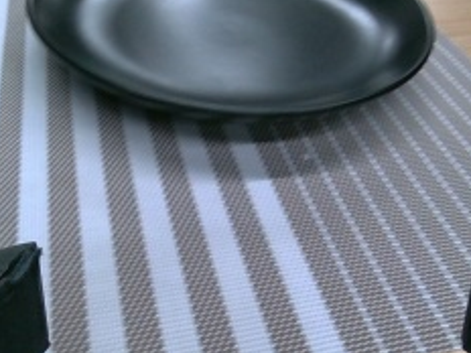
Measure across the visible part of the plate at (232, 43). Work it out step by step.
Real span ≈ 17.2 cm
Edges: (55, 53), (429, 53)
Span in the image = 429 − 55 = 374 px
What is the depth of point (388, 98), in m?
0.231
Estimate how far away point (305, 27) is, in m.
0.260
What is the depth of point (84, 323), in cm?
14.4
